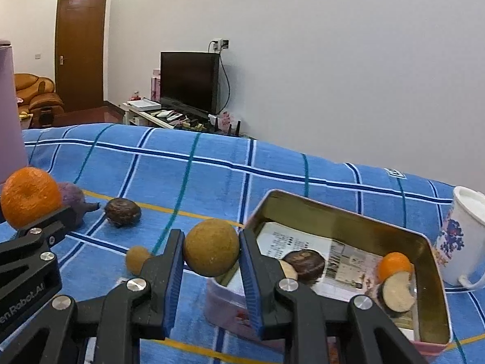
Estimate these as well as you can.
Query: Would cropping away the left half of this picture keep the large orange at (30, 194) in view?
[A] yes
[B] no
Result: [B] no
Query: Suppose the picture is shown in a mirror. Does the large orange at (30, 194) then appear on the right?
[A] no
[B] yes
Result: [B] yes
